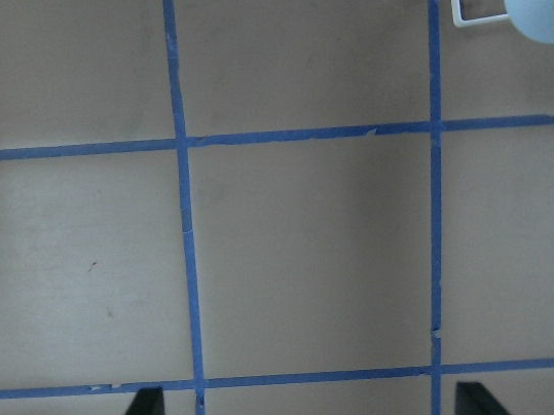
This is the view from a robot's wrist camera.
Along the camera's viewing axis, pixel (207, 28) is 17 in out.
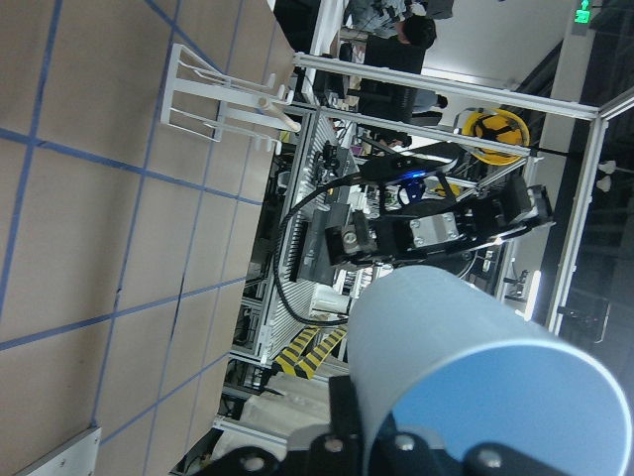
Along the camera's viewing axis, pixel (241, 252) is 53 in out.
